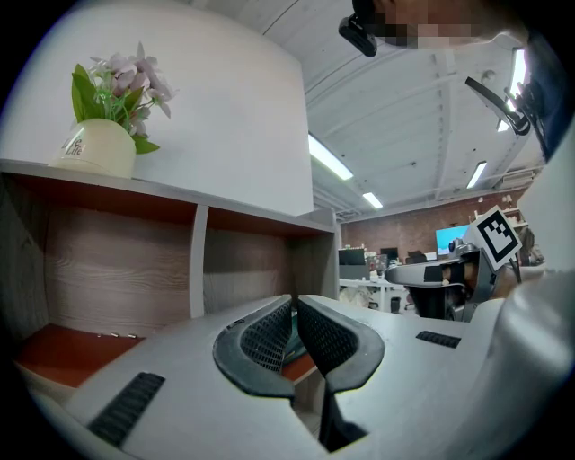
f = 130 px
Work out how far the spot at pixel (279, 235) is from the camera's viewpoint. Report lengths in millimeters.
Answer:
330 mm
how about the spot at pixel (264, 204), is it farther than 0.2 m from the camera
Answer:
Yes
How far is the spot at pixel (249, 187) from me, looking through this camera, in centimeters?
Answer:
30.8 cm
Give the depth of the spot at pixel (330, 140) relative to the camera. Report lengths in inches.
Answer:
72.6 in
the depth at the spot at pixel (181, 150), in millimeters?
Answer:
205 mm
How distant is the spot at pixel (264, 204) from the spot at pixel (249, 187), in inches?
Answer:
2.2 in
